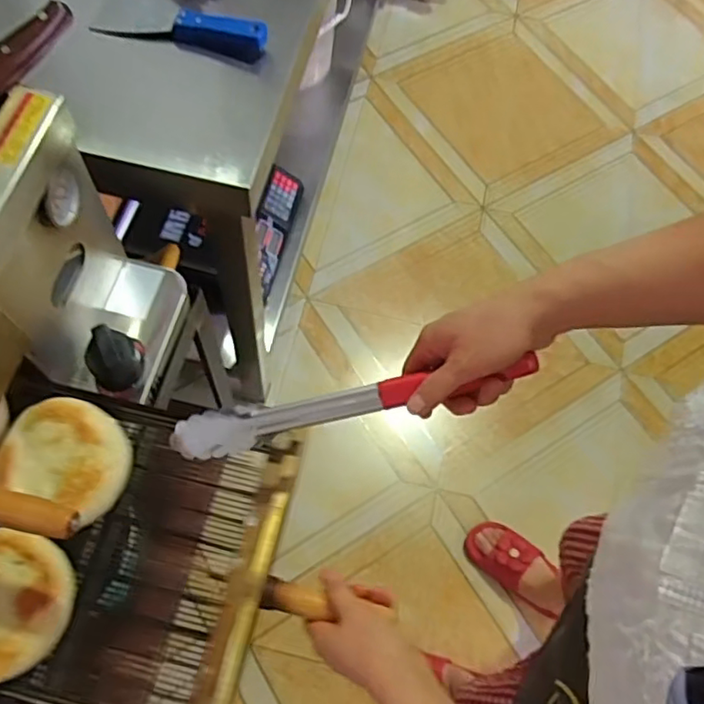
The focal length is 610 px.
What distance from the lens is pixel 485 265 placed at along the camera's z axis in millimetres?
1574

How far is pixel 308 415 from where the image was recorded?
48.5cm

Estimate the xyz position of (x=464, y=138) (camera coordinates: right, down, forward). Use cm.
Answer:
(31.1, -59.4, 171.9)

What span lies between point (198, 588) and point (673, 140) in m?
1.813

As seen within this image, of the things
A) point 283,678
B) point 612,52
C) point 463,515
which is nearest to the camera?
point 283,678

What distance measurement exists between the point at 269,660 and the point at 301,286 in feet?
2.710

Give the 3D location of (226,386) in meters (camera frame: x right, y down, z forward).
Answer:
(-0.268, 0.074, 1.282)

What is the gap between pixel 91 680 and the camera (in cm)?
50.8

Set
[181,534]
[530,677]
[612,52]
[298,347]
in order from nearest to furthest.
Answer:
[181,534], [530,677], [298,347], [612,52]

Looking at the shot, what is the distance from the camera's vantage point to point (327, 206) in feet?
5.076

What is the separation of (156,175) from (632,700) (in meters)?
0.648

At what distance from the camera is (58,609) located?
515 mm

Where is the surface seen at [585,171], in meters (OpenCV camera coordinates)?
(0.642, -0.494, 1.711)

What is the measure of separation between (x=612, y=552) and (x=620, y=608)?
3.4 cm

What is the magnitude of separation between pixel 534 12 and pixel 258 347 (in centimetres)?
146.3

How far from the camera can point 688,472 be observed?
0.300m

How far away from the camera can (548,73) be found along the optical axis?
1.834 metres

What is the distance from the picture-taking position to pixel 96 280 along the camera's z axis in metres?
0.703

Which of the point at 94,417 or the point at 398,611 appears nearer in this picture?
the point at 94,417

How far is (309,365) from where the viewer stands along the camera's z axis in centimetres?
141.9

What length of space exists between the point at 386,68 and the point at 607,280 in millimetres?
1569

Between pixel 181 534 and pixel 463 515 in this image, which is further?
pixel 463 515

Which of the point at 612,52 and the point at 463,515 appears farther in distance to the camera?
the point at 612,52
